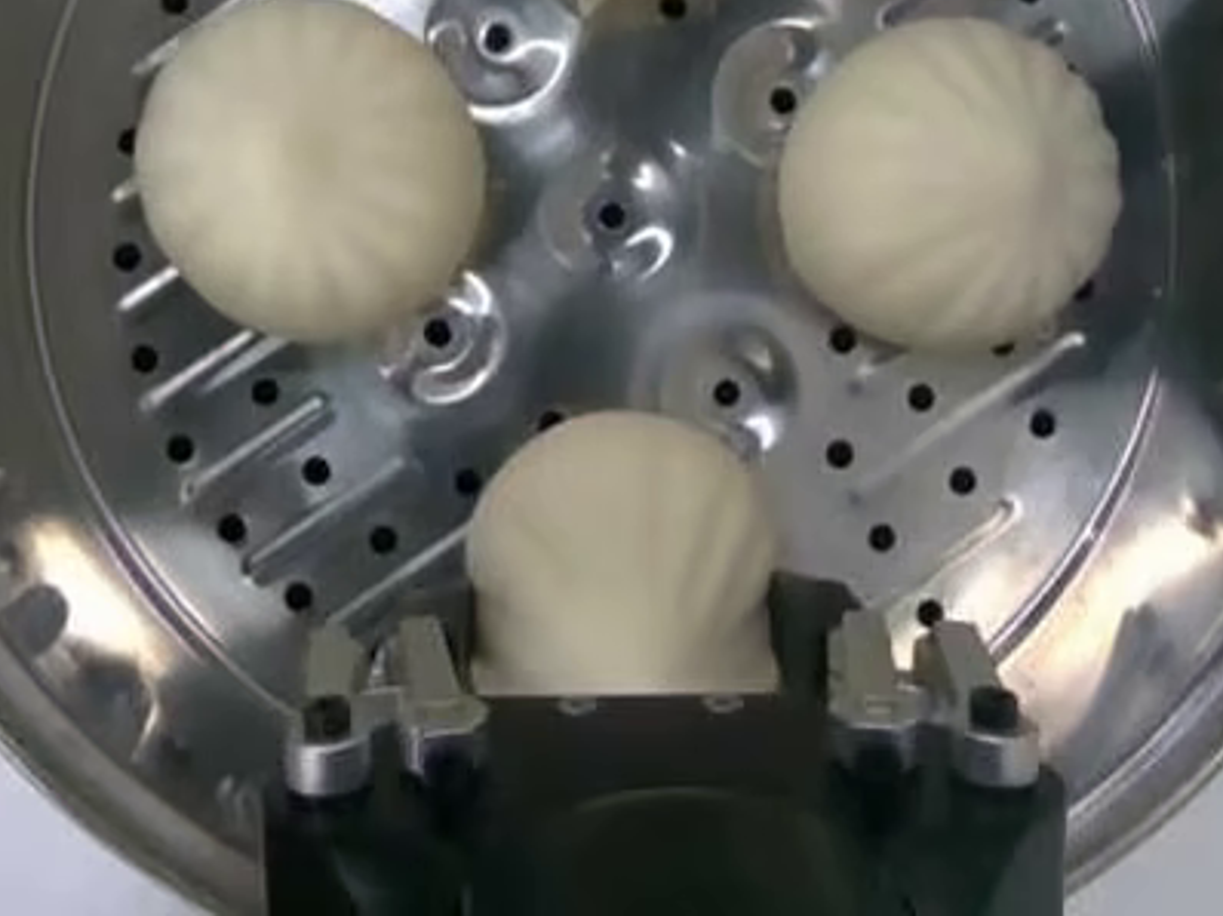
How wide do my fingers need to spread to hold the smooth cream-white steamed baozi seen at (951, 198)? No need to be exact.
68mm

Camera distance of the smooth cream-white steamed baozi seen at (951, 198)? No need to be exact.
196mm

